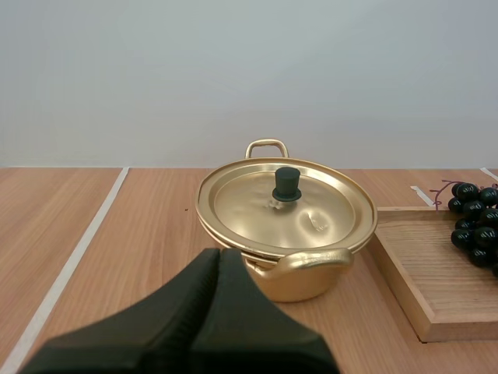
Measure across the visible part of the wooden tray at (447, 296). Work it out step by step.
True span ≈ 15.6 cm
Edges: (399, 208), (476, 339)
Span in the image = √((476 − 399)² + (339 − 208)²) = 152 px
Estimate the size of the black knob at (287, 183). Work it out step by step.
True span ≈ 3.2 cm
Edges: (287, 167), (287, 201)
Span in the image = 201 − 167 = 34 px
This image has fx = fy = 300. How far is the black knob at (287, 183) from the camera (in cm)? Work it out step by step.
Distance from the camera = focal length × true span ÷ span in the image = 300 × 3.2 ÷ 34 = 28.2 cm
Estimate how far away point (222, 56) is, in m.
0.403
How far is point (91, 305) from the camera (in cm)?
25.9
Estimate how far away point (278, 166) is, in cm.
34.7
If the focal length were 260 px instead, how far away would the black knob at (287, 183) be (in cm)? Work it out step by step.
Distance from the camera = focal length × true span ÷ span in the image = 260 × 3.2 ÷ 34 = 24.5 cm
